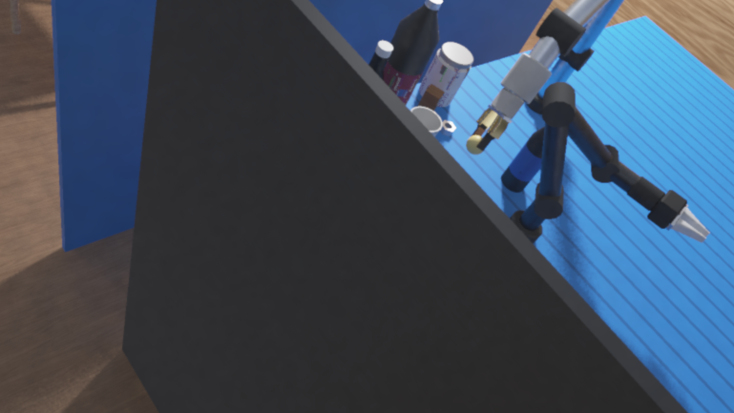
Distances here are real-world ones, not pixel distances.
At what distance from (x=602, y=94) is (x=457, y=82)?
0.604 m

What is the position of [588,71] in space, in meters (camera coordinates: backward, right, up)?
(-1.865, 0.672, 0.411)

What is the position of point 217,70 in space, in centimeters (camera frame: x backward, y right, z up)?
(-80.5, -19.3, 17.6)

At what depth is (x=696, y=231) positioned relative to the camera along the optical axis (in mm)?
1198

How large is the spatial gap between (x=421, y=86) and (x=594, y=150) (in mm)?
471

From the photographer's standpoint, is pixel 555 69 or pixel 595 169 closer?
pixel 595 169

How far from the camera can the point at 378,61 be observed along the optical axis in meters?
1.186

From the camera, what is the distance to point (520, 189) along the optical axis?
1393 millimetres

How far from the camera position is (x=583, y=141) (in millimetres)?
1158

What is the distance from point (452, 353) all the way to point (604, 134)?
48.47 inches

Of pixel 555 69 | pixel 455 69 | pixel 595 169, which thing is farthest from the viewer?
pixel 555 69

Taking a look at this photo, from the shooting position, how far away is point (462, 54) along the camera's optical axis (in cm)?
142.8

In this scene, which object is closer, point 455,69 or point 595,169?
point 595,169

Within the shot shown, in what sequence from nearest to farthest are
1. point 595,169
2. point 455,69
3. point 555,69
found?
point 595,169 → point 455,69 → point 555,69

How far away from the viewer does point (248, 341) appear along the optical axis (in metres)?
1.021

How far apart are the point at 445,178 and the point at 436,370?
0.227 metres

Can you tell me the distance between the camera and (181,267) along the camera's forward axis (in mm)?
1135

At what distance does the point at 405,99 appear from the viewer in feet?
4.376

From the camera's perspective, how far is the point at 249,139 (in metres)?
0.802

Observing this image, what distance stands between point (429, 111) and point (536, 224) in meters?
0.325

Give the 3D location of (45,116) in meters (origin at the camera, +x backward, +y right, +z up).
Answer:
(-2.046, -1.046, 0.292)

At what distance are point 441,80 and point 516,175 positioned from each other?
28.3 centimetres
